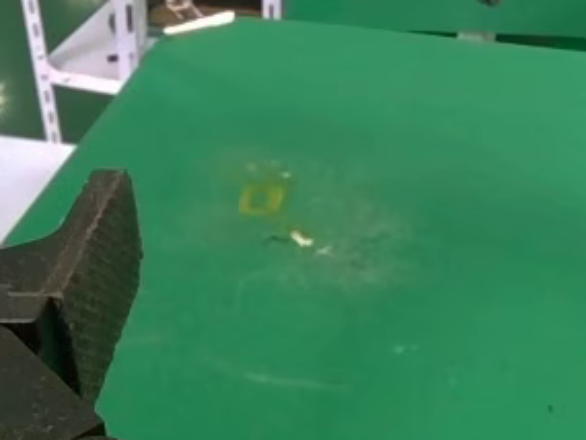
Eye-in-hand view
| depth of the point at (x=56, y=410) | 4.0in |
| closer to viewer the point at (x=543, y=138) vs the point at (x=270, y=404) | the point at (x=270, y=404) |
| direct distance the point at (x=305, y=62)–the point at (x=56, y=410) | 29.1in |
